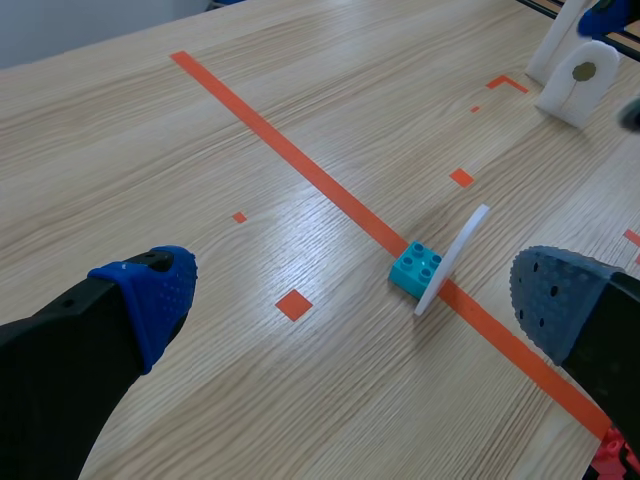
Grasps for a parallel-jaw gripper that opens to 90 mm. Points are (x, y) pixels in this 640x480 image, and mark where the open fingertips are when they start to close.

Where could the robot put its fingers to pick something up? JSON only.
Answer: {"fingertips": [[430, 247], [467, 269]]}

